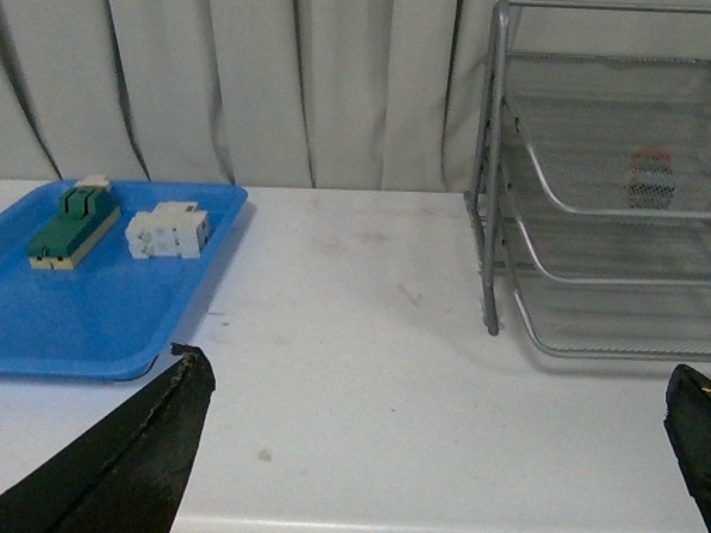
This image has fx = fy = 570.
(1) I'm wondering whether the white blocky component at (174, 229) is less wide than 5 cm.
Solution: no
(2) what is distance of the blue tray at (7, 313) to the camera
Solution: about 51.7 cm
